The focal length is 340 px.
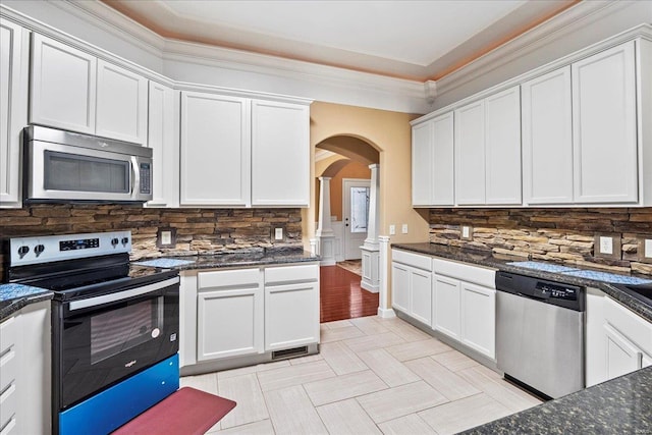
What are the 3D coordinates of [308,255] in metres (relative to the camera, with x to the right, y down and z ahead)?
(-0.17, 0.36, 3.20)

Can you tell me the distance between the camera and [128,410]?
2.09 m

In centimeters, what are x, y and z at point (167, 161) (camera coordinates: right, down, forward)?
(-132, -47, 280)

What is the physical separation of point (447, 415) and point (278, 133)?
8.57 feet

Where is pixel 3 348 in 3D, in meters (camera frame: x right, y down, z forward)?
(-1.42, 0.58, 1.48)

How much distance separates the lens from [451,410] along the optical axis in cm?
225

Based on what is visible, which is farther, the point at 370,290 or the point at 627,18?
the point at 370,290

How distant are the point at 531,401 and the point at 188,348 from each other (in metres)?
2.53

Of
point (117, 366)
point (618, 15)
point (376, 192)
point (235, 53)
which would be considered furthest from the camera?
point (376, 192)

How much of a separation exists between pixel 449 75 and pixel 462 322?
2738 millimetres

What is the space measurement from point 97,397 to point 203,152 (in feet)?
6.23

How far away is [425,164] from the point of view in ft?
12.9

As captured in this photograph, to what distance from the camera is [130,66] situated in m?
2.48

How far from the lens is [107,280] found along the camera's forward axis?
208 centimetres

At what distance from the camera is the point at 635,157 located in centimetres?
205

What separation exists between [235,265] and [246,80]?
1.90 m

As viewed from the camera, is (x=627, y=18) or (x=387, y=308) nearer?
(x=627, y=18)

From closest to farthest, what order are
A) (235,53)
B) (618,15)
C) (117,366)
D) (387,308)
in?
(117,366)
(618,15)
(235,53)
(387,308)

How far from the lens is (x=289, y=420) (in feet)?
7.07

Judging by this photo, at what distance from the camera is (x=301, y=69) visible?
142 inches

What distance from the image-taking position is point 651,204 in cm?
202

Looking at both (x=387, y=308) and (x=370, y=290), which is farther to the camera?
(x=370, y=290)

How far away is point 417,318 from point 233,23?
11.0ft
